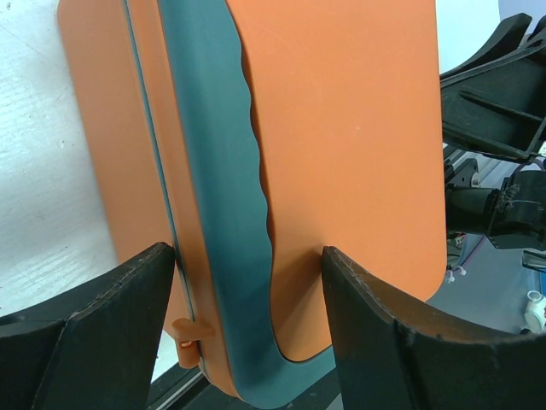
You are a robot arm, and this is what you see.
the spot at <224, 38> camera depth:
116 millimeters
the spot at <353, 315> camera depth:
97 millimeters
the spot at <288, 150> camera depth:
135 millimeters
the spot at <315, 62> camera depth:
142 millimeters
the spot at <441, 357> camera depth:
51 millimeters
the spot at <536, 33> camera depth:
255 millimeters
